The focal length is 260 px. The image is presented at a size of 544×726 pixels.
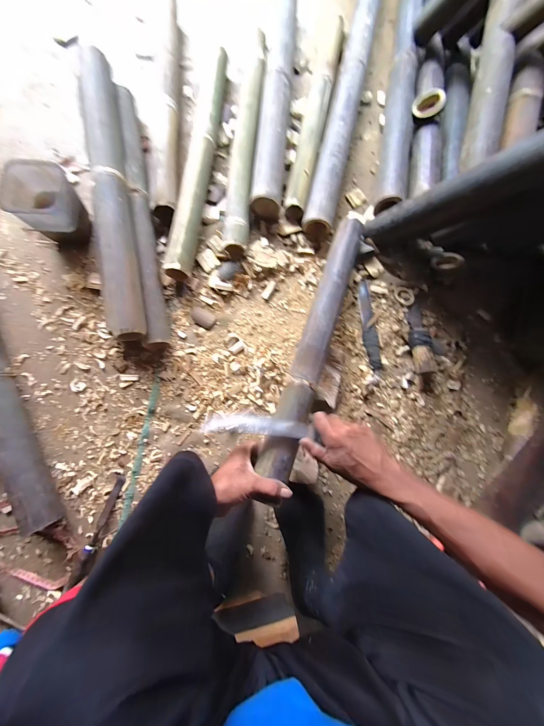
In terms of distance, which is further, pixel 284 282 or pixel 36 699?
pixel 284 282

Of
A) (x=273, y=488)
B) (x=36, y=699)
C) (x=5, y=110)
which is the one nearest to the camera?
(x=36, y=699)

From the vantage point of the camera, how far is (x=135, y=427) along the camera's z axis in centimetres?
56.9

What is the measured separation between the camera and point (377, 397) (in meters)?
0.62

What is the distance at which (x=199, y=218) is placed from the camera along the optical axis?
2.037 feet

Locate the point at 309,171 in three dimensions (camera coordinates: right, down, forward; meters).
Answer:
(0.093, -0.478, 0.636)

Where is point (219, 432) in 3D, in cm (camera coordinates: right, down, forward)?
(-12.0, 15.7, 58.1)

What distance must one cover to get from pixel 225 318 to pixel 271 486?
1.275 ft

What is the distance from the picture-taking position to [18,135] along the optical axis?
0.62m

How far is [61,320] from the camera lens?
0.58 meters

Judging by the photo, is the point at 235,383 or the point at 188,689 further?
the point at 235,383

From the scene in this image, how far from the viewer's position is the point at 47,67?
25.89 inches

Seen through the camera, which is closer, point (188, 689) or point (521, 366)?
point (188, 689)

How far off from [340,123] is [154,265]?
0.59 m

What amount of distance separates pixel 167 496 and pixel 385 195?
2.461 ft

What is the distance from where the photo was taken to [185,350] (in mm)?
596

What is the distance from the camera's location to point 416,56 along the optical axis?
72.1 cm

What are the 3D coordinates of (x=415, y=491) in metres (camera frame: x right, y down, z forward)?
(0.202, 0.181, 0.358)

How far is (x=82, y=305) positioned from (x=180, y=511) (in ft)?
1.76

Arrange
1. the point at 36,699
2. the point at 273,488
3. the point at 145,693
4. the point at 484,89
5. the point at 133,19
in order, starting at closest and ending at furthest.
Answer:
1. the point at 36,699
2. the point at 145,693
3. the point at 273,488
4. the point at 484,89
5. the point at 133,19

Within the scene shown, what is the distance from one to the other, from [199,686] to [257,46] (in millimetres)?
1192

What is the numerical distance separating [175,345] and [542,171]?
28.63 inches

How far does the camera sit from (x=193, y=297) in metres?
0.61
